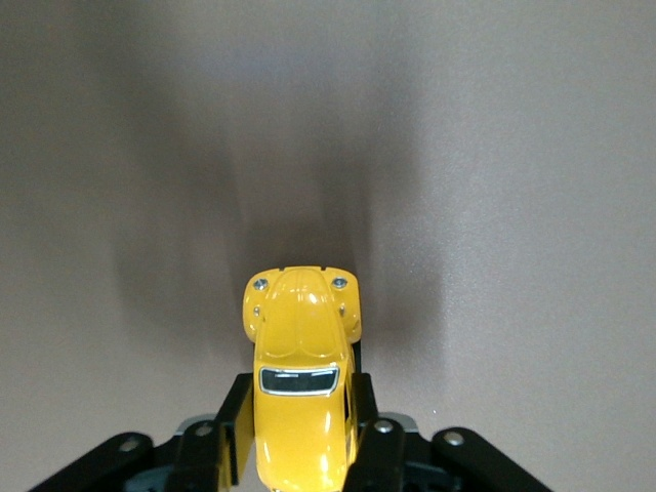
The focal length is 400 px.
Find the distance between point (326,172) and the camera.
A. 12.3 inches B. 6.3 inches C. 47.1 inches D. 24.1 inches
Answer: B
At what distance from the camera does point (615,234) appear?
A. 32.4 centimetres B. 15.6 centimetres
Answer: B
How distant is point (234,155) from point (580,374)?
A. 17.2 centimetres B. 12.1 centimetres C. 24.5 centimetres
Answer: A
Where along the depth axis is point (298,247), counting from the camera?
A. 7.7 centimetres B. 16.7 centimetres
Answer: B
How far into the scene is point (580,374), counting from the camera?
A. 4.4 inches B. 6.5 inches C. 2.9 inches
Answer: B
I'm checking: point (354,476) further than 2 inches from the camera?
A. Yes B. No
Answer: A
